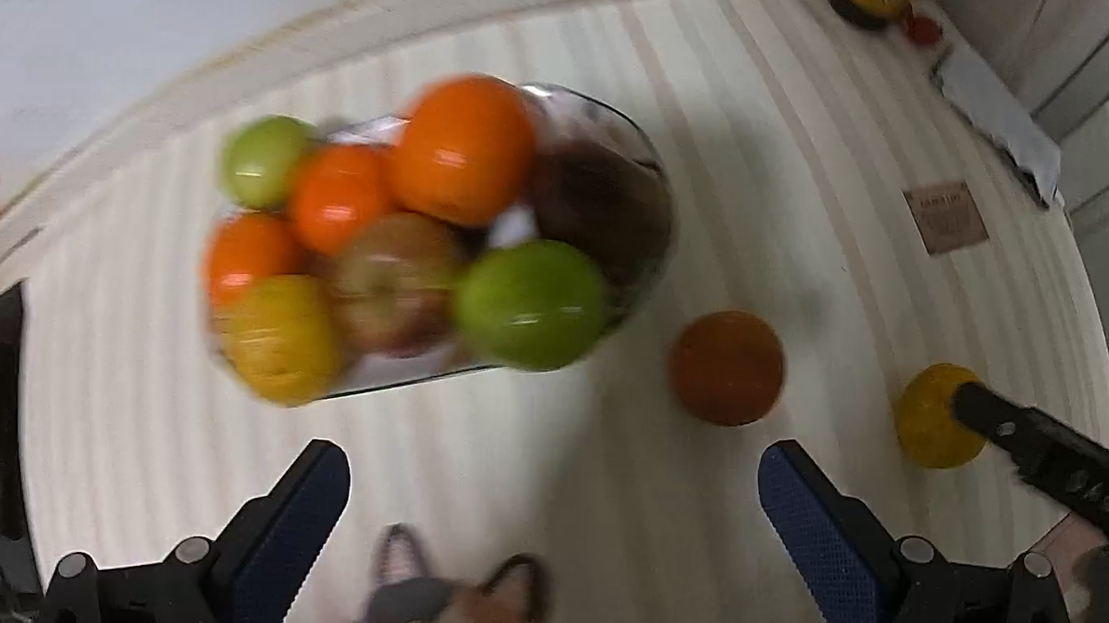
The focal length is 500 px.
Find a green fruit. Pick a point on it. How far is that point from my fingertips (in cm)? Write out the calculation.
Where the fingertips would meet: pixel (548, 428), depth ≈ 13.1 cm
Green fruit: pixel (531, 304), depth ≈ 18.9 cm
Forward = object depth - fingertip depth = 18.9 - 13.1 = 5.8 cm
Right of the fingertips ≈ -0.7 cm
Down from the fingertips ≈ -3.2 cm
Straight-line distance = √(forward² + right² + down²) = √(5.8² + (-0.7)² + (-3.2)²) = 6.7 cm
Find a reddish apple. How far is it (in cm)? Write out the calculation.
Location: (395, 278)
Opposite edges: (378, 352), (409, 213)
Size in the image = √((409 - 378)² + (352 - 213)²) = 142 px
Actual size ≈ 6.2 cm
Distance from the camera = focal length · actual size / size in the image = 500 · 6.2 / 142 = 21.8 cm
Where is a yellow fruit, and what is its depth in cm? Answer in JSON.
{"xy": [930, 436], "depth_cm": 19.4}
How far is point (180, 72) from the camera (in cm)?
28.5
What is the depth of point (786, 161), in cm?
28.2
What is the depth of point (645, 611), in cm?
21.6
